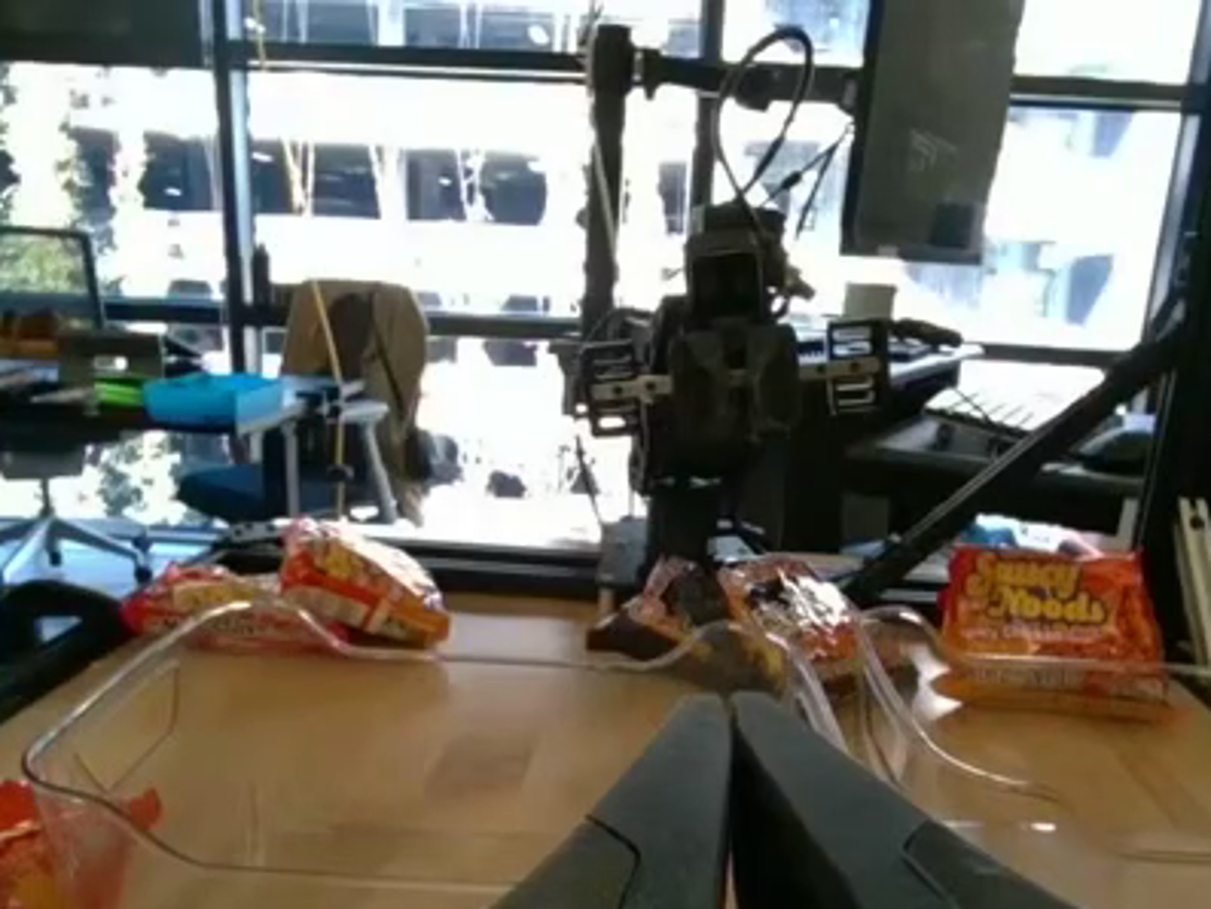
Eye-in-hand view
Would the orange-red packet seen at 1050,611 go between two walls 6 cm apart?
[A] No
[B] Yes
[A]
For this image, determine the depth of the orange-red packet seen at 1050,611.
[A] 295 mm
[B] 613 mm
[B]
